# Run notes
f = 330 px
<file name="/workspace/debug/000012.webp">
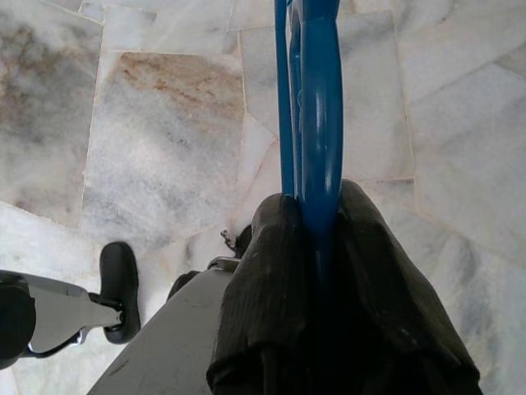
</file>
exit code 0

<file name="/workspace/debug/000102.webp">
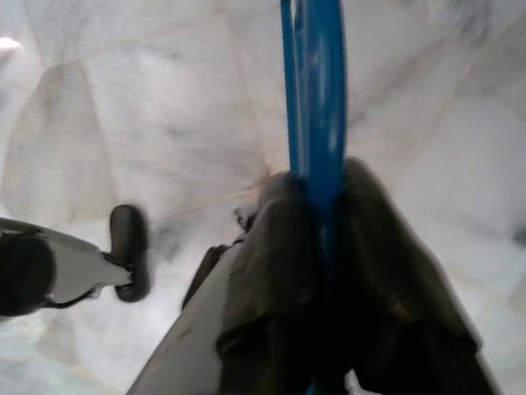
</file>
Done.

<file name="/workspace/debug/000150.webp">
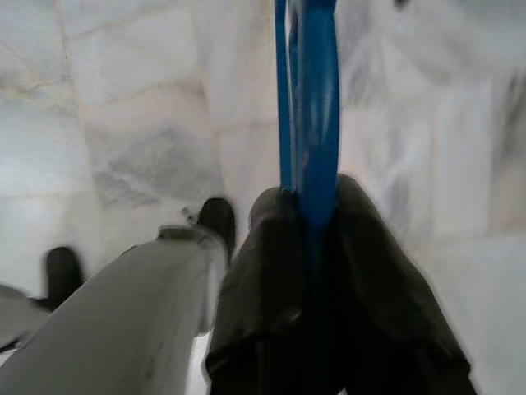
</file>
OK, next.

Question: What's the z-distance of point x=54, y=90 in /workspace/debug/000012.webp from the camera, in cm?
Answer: approximately 68.6 cm

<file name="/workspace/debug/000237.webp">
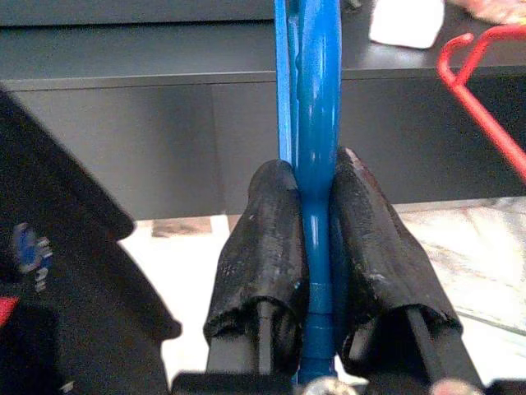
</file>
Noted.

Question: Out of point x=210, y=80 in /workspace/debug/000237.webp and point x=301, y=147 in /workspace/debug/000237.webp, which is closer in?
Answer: point x=301, y=147 in /workspace/debug/000237.webp

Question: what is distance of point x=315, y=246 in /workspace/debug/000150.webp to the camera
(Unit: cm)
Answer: approximately 7.2 cm

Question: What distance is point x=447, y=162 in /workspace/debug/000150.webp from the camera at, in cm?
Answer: approximately 67.3 cm

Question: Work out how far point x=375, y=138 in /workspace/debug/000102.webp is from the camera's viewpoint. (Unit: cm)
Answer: approximately 64.2 cm

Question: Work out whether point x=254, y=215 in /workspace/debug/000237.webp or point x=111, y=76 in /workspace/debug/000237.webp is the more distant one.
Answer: point x=111, y=76 in /workspace/debug/000237.webp

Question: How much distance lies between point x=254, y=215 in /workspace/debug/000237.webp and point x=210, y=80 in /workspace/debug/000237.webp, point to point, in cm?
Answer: approximately 42.2 cm

